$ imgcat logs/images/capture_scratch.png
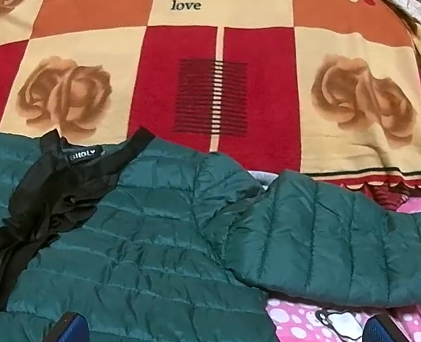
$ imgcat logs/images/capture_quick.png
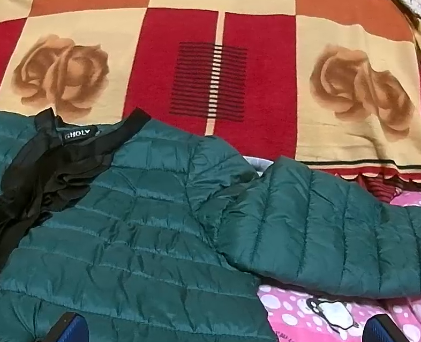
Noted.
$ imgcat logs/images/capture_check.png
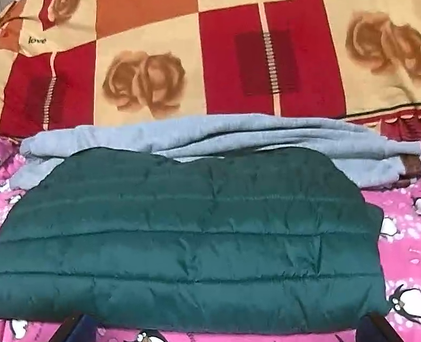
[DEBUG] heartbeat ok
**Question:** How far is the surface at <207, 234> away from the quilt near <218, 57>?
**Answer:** 18.5 in

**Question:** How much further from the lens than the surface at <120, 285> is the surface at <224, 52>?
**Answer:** 15.1 in

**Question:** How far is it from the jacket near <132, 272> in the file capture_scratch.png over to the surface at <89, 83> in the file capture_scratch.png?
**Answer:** 15.9 in

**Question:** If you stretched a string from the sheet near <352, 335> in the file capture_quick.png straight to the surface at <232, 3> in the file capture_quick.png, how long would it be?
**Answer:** 21.7 in

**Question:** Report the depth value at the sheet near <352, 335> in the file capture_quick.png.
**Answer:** 9.6 in

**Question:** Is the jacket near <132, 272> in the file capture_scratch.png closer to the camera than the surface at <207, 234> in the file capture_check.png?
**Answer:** yep

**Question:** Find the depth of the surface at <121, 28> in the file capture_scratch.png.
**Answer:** 22.4 in

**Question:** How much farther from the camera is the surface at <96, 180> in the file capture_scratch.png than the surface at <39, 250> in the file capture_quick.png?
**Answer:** 7.2 in

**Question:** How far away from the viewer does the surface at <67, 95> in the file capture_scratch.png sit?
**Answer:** 21.4 in

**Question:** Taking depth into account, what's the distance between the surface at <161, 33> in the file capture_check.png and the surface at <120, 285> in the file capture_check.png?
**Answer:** 23.1 in

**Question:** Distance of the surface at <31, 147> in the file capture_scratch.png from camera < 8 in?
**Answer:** nope

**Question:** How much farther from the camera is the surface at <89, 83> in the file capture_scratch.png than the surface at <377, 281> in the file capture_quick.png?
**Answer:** 10.6 in

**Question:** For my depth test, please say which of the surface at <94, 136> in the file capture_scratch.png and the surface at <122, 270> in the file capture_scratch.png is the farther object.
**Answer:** the surface at <94, 136> in the file capture_scratch.png

